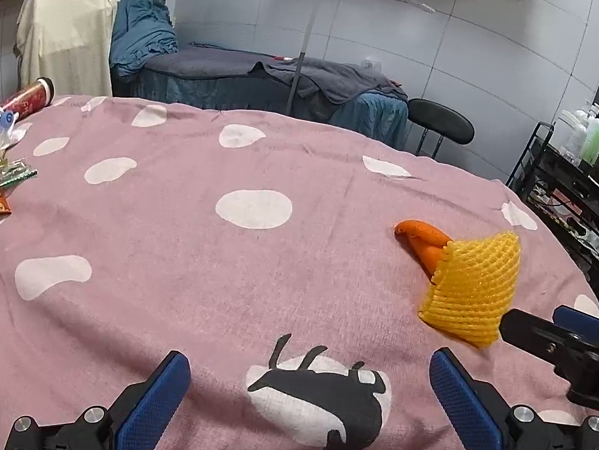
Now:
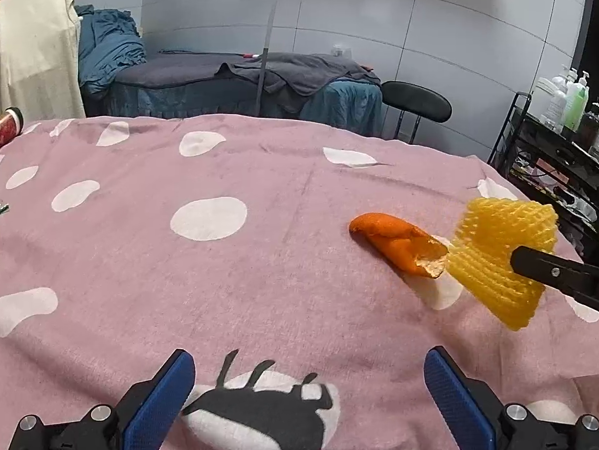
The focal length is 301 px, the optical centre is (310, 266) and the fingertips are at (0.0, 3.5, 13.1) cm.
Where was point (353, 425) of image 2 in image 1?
[402, 410]
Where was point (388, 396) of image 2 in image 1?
[428, 387]
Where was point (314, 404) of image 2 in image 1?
[370, 388]
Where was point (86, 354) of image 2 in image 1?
[128, 326]
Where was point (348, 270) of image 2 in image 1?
[390, 271]
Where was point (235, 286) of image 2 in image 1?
[285, 275]
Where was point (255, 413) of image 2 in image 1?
[318, 392]
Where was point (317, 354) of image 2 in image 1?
[365, 344]
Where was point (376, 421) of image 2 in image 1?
[419, 408]
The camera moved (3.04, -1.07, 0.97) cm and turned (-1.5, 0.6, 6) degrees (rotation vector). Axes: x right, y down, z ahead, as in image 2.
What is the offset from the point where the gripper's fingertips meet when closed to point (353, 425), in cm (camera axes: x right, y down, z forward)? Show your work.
Same point in image 1: (402, 410)
Lens distortion: too large to triangulate
Depth by eye ~ 11.7 cm
Right of the camera ~ 1.9 cm
Down from the camera ~ 6.9 cm
From the fingertips = (right, down, depth) - fingertips = (1.9, 6.9, 11.7) - (0.0, 3.5, 13.1) = (1.9, 3.4, -1.4) cm
Between the fingers? no
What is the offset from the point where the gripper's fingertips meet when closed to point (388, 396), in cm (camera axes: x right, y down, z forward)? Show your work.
Same point in image 1: (428, 387)
Lens distortion: too large to triangulate
Depth by eye ~ 13.9 cm
Right of the camera ~ 4.0 cm
Down from the camera ~ 6.6 cm
From the fingertips = (right, down, depth) - fingertips = (4.0, 6.6, 13.9) - (0.0, 3.5, 13.1) = (4.0, 3.1, 0.8) cm
Between the fingers? no
